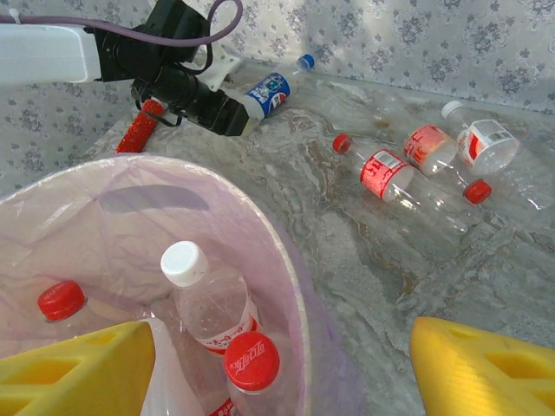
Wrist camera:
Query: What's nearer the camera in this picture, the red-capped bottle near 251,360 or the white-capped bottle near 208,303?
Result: red-capped bottle
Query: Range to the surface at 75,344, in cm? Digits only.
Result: 7.6
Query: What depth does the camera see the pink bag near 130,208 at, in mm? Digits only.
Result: 262
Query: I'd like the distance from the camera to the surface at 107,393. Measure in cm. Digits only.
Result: 7.1
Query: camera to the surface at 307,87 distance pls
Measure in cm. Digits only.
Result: 70.7
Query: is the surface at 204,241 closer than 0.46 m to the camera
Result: Yes
